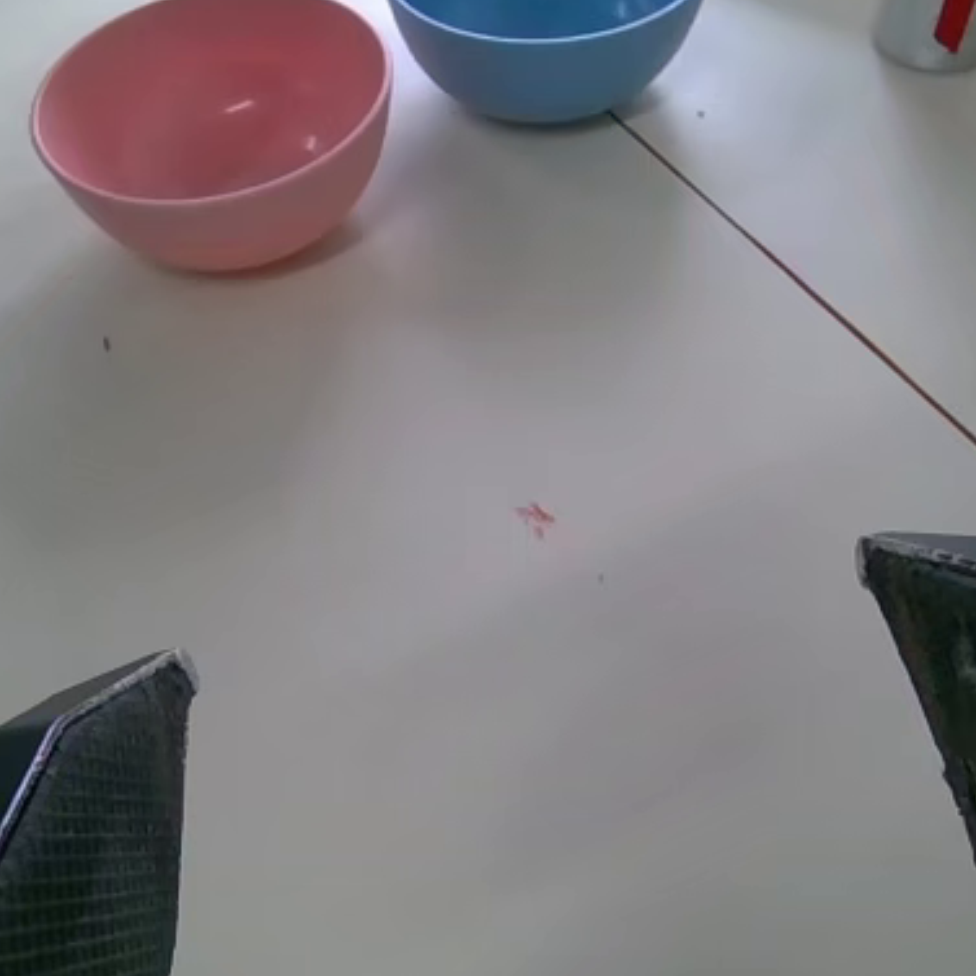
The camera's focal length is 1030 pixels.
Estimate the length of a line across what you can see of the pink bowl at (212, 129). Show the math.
True size ≈ 12.2 cm
Endpoints: (32, 129), (384, 129)
Apparent size = 384 - 32 = 352 px
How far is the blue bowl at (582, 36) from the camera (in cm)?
39.5
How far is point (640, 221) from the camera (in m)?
0.378
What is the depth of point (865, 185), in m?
0.377
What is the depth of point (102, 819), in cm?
7.9
